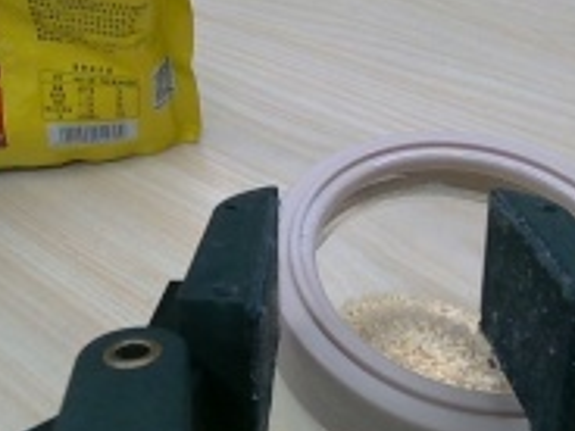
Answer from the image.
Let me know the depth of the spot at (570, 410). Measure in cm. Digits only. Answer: 7.3
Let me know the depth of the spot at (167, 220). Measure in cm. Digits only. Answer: 26.9
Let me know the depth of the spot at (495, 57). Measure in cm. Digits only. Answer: 36.6
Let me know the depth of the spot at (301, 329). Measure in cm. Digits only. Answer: 11.5
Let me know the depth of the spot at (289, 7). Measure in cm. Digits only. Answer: 40.3
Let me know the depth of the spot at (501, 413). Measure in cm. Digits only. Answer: 9.8
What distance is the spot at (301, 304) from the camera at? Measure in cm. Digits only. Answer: 11.6
